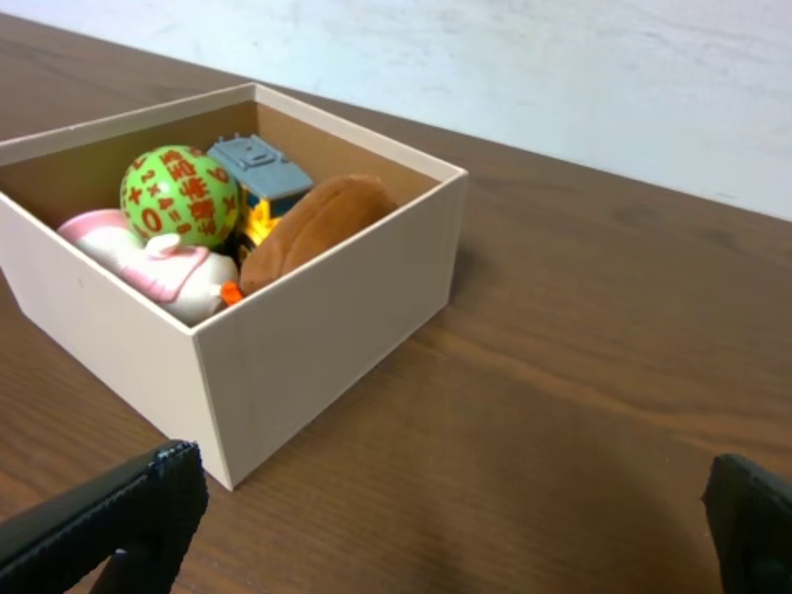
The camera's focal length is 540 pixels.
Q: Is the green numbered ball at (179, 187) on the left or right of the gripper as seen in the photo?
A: Left
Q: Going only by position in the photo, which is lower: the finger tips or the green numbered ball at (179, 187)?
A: The finger tips
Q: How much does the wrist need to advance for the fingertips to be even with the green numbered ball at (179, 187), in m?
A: 0.223 meters
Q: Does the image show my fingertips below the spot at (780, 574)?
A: No
